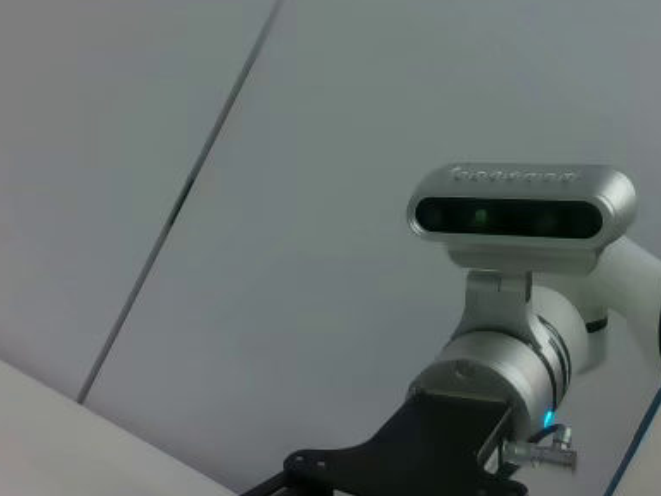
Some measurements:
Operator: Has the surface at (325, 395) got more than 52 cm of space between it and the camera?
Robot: Yes
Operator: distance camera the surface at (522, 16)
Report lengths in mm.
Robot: 798 mm
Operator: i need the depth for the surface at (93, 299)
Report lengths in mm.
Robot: 854 mm
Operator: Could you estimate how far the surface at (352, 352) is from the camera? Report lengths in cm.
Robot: 82.9 cm
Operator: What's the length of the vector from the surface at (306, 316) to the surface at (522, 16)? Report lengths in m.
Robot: 0.286 m
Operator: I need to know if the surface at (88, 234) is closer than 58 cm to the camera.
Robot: No
